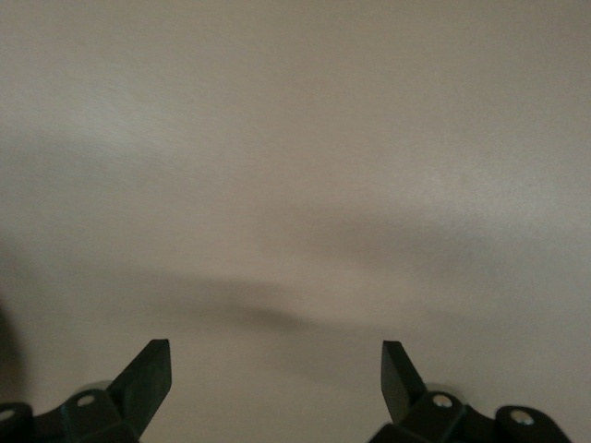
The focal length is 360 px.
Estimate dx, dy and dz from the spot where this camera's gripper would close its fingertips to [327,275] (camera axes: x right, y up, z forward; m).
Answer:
(0.028, 0.031, 0.057)

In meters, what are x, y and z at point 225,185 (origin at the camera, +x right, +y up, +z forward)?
(-0.043, 0.024, 0.214)

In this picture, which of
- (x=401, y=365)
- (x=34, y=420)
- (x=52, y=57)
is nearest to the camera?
(x=34, y=420)

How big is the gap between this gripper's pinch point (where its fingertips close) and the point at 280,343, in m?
0.06

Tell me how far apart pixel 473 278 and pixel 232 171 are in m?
0.16

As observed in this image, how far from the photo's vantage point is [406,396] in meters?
0.12

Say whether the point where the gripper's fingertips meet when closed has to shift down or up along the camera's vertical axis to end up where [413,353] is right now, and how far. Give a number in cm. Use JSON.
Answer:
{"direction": "down", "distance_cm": 2.0}

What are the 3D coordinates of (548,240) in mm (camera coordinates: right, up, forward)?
(157, -9, 223)

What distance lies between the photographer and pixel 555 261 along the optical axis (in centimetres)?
22.4

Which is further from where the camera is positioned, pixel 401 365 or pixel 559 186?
pixel 559 186

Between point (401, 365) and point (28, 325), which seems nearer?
point (401, 365)

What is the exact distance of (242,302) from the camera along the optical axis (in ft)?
0.73

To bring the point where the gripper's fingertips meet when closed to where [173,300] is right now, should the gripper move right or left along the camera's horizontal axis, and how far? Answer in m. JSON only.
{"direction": "left", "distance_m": 0.067}

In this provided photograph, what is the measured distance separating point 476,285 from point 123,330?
0.730 ft

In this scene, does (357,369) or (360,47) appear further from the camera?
(357,369)

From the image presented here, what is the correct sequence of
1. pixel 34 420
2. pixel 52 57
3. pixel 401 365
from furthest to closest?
pixel 52 57
pixel 401 365
pixel 34 420

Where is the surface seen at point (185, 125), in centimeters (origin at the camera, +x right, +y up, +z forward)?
(-6.6, 5.9, 20.9)

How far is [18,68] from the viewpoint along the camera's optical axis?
20.4 cm

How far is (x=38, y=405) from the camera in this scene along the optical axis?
0.736ft

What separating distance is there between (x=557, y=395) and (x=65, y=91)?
36.1cm

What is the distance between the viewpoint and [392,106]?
21.1 centimetres

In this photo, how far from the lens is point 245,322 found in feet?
0.73

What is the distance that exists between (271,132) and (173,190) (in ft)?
0.22

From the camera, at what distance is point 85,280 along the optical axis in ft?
0.71

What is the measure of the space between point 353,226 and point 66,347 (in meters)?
0.19

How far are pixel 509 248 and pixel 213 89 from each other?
0.672ft

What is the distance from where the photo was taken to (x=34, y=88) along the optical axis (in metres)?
0.20
